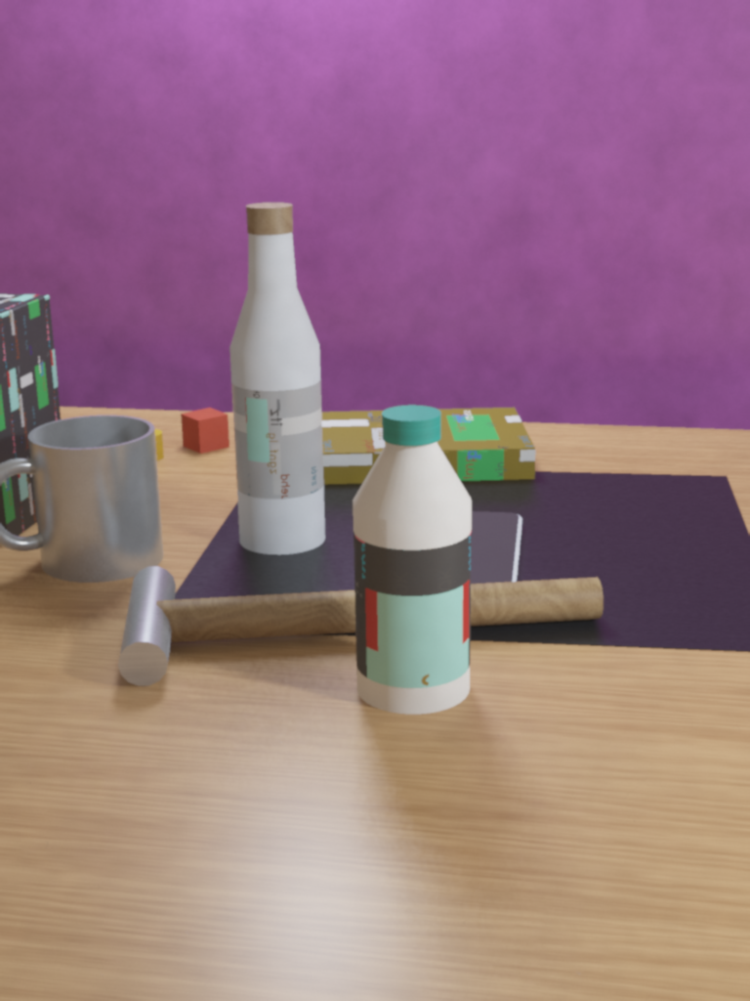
3D dist the bottle at (276, 397) to the block at (205, 430):
27 centimeters
depth at the hammer at (312, 615):
78 centimeters
Euclidean distance pixel (405, 537) to the hammer at (312, 615):
13 centimeters
the block at (205, 430) depth estimate:
114 centimeters
farther target (pixel (684, 158), the bottle at (276, 397)):
pixel (684, 158)
farther from lens, pixel (265, 301) or pixel (169, 476):
pixel (169, 476)
